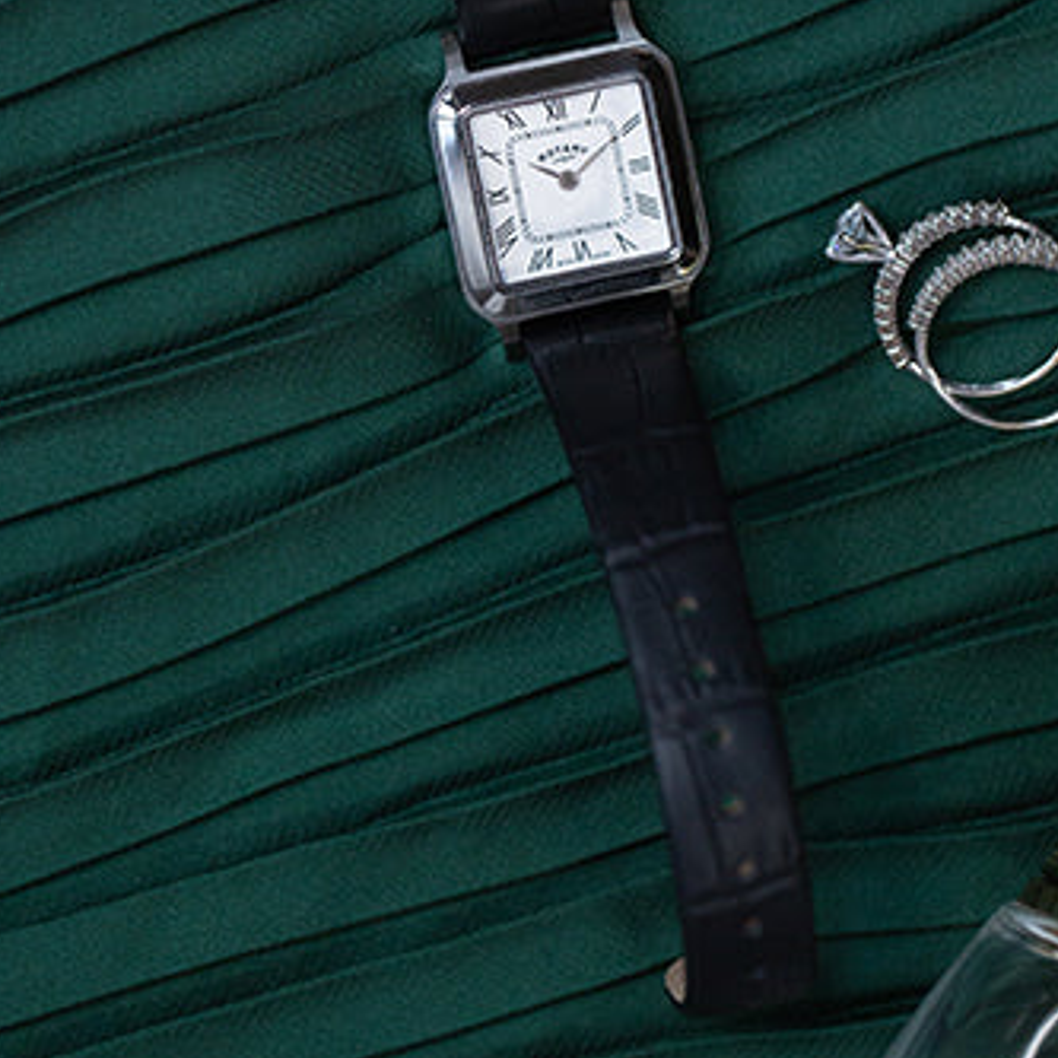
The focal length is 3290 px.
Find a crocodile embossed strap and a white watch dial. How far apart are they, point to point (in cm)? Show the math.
Crocodile embossed strap: at (687, 643), depth ≈ 35.6 cm
White watch dial: at (573, 182), depth ≈ 35.6 cm
Gap across the image ≈ 5.1 cm
Depth gap = 35.6 - 35.6 = 0.0 cm
Total distance = √(gap across the image² + depth gap²) = √(5.1² + 0.0²) = 5.1 cm
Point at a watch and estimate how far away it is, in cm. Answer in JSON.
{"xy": [567, 131], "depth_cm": 35.6}
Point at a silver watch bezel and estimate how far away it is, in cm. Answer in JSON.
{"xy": [535, 87], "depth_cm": 35.6}
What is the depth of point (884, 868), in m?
0.369
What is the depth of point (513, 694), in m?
0.368
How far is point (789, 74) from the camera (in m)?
0.364
